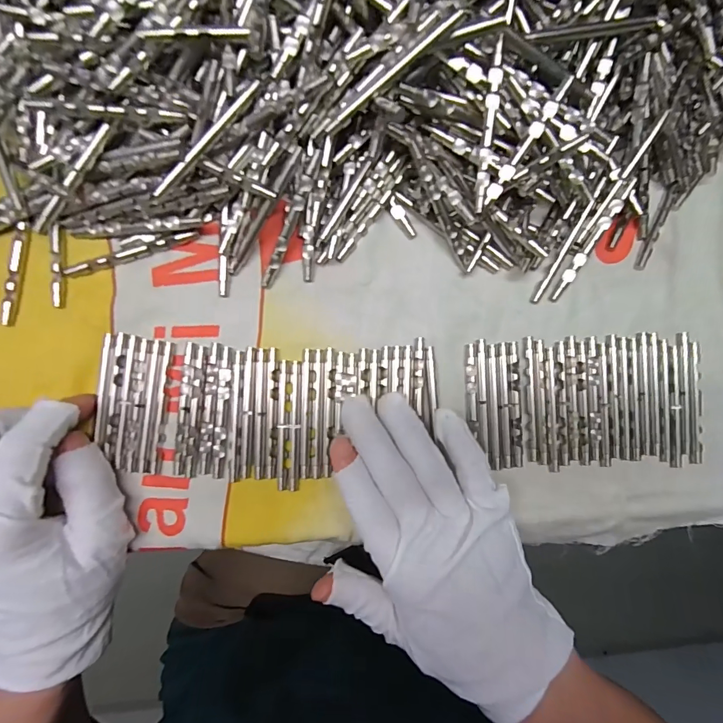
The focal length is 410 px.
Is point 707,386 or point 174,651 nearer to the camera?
point 707,386

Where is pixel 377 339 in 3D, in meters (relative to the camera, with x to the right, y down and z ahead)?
(0.009, -0.011, 0.222)

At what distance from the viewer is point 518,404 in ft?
0.734

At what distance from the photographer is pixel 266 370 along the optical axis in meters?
0.218

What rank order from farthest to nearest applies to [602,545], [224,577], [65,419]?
[224,577] → [602,545] → [65,419]

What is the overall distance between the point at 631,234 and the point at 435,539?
19.8 centimetres

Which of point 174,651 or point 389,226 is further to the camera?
point 174,651

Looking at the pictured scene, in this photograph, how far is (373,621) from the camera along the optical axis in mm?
197

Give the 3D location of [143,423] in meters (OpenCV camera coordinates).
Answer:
(-0.112, 0.033, 0.213)

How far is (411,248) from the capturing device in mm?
227

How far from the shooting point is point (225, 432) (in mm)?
215

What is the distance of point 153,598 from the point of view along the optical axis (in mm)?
401

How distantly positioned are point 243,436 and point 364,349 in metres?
0.078

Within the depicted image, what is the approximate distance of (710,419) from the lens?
0.745 feet

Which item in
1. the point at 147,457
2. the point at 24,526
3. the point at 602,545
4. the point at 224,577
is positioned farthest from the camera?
the point at 224,577

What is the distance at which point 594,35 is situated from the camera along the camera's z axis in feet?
0.657

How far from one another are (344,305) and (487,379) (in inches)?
3.42

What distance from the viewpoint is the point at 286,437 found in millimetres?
217

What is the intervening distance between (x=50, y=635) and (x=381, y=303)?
0.223 meters

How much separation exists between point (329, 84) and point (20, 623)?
0.275 meters

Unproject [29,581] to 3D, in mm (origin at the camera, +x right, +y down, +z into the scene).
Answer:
(-141, 94, 171)

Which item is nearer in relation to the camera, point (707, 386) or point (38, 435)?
point (38, 435)

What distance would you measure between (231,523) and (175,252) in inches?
5.73
